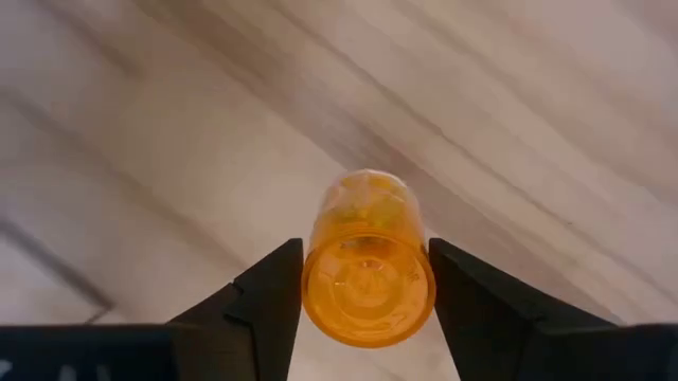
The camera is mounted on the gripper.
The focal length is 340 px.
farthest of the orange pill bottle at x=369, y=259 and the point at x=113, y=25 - The point at x=113, y=25
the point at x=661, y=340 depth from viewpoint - 0.037 metres
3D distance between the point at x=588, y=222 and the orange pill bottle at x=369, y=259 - 0.159 metres
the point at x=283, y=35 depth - 0.193 metres
